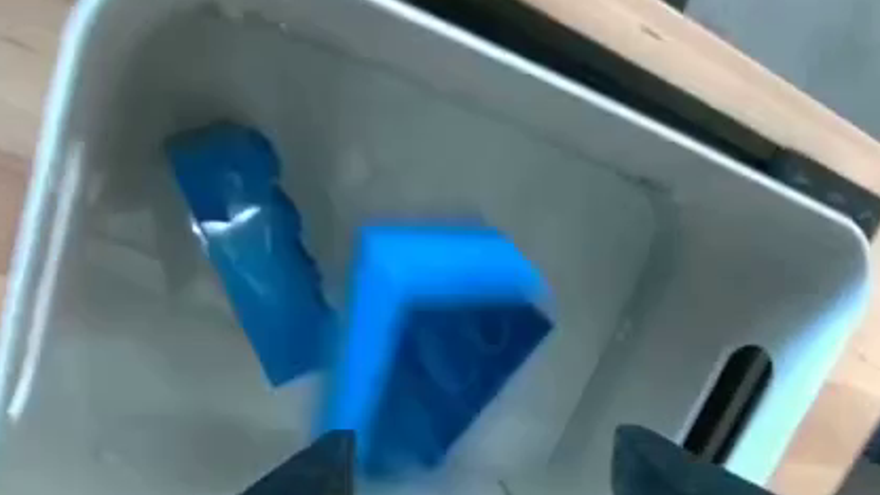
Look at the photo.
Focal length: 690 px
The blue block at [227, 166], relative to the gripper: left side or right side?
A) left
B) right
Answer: A) left
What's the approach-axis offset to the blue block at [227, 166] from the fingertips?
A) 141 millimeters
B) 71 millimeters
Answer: B) 71 millimeters
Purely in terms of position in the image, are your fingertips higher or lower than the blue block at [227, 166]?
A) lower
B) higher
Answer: A) lower
